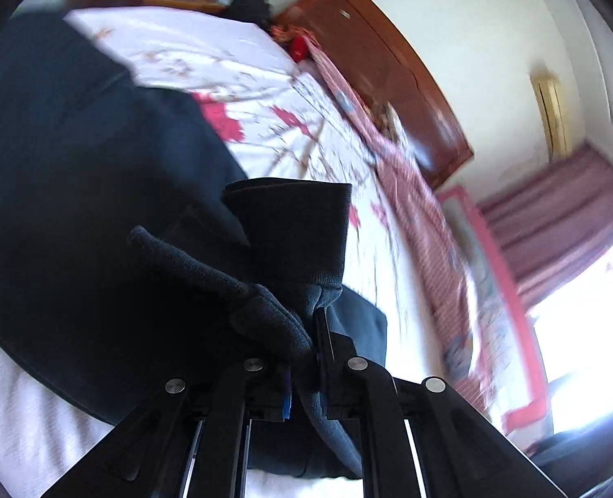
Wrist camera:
Along the viewing direction, how far away is the spot at pixel [212, 61]?
(a) 8 centimeters
(b) 17 centimeters
(c) 71 centimeters
(d) 35 centimeters
Answer:
(d) 35 centimeters
is the spot at pixel [189, 147] nearer to camera compared to the spot at pixel [505, 241]
(a) Yes
(b) No
Answer:
(a) Yes
Could you tell me how far apart the spot at pixel [189, 147] and the spot at pixel [503, 211] really are?
(a) 274 centimeters
(b) 401 centimeters
(c) 188 centimeters
Answer:
(a) 274 centimeters
How far into the scene is the spot at pixel [503, 211], counting from the camera?
(a) 195 centimeters
(b) 106 centimeters
Answer:
(a) 195 centimeters
farther from camera: the spot at pixel [326, 276] than the spot at pixel [216, 158]?
(a) No
(b) Yes
Answer:
(a) No
If you measured straight from the spot at pixel [401, 364] to the spot at pixel [326, 276] with a ruler, what would you get?
(a) 94 centimeters
(b) 35 centimeters
(c) 57 centimeters
(d) 155 centimeters
Answer:
(b) 35 centimeters
Range to the spot at pixel [401, 364]?
(a) 10 centimeters
(b) 38 centimeters
(c) 19 centimeters
Answer:
(b) 38 centimeters
